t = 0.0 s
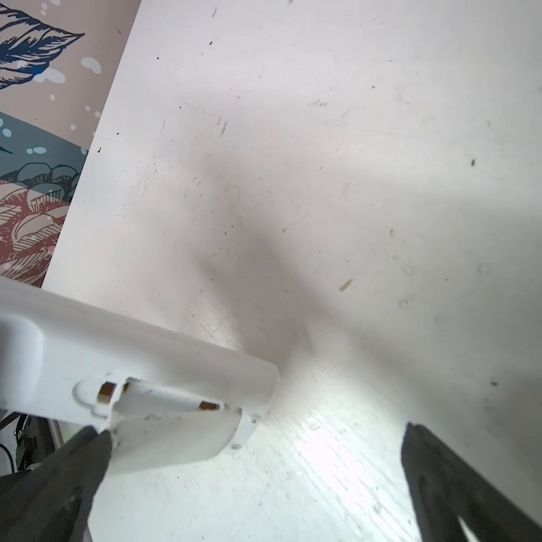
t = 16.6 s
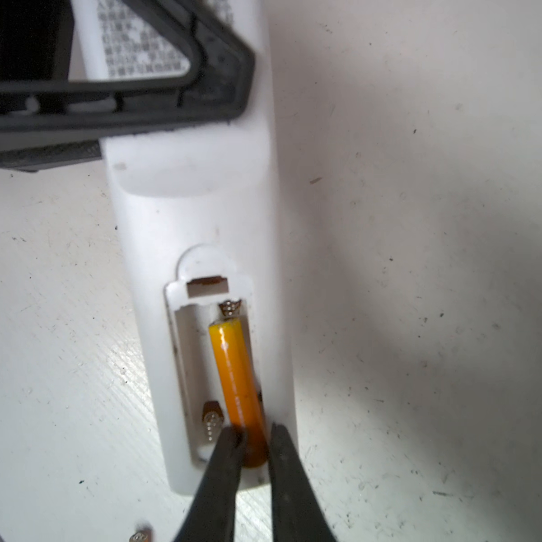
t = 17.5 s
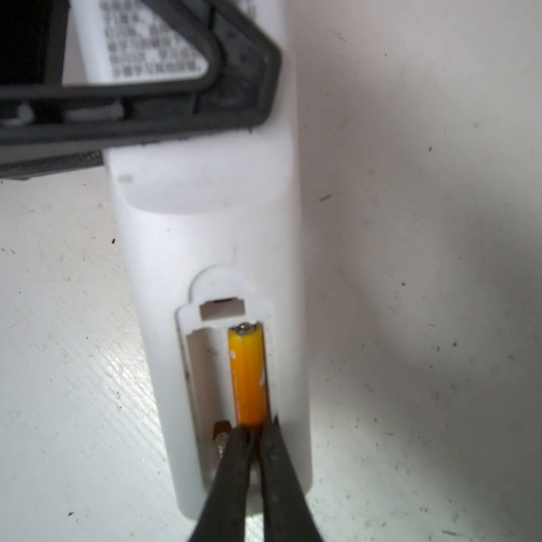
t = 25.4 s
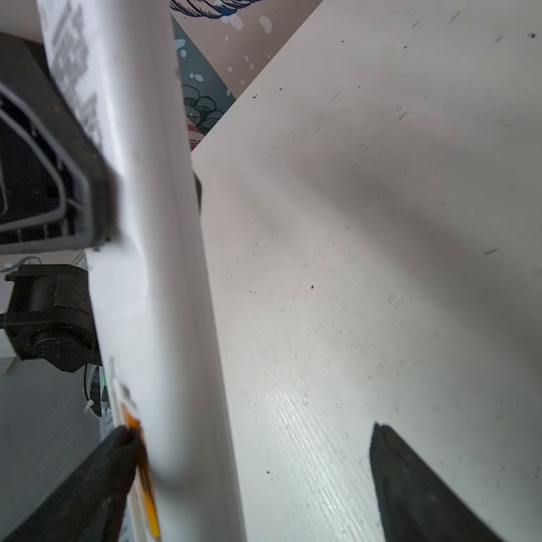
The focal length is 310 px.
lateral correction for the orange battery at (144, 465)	Left
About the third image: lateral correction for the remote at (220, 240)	Left: 0.7 centimeters
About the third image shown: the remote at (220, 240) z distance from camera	7.4 centimeters
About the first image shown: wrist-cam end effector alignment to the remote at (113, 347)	Left: 5.0 centimeters, up: 1.4 centimeters
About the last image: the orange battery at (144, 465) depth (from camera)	8.3 centimeters
